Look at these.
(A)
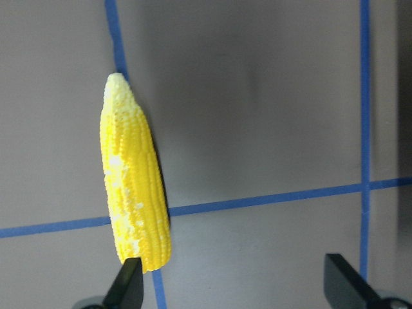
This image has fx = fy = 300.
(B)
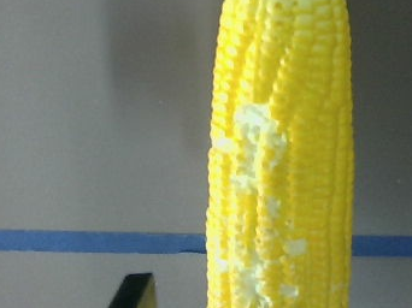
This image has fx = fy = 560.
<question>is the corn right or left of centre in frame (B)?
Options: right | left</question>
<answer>right</answer>
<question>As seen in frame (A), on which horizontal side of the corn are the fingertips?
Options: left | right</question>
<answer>right</answer>
